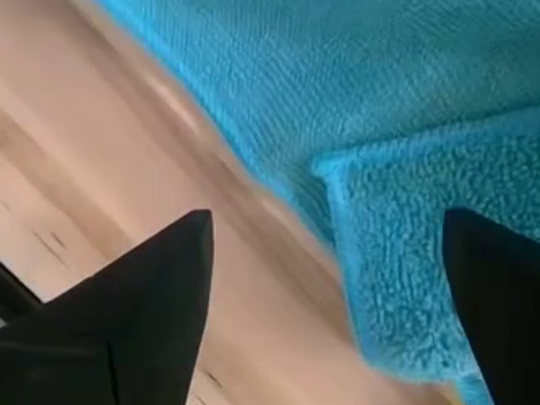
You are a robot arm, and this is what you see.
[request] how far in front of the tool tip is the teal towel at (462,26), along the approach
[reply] 2.5 centimetres.
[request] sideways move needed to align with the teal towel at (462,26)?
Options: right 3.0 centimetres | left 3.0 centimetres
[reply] right 3.0 centimetres
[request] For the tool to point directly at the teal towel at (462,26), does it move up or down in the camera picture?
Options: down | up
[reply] up
